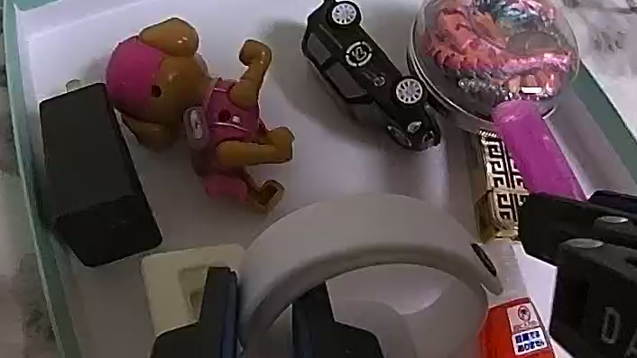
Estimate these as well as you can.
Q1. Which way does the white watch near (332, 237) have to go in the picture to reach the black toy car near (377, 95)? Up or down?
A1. up

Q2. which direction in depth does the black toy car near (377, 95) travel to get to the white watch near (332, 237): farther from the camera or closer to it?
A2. closer

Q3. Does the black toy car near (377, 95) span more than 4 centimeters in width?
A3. no

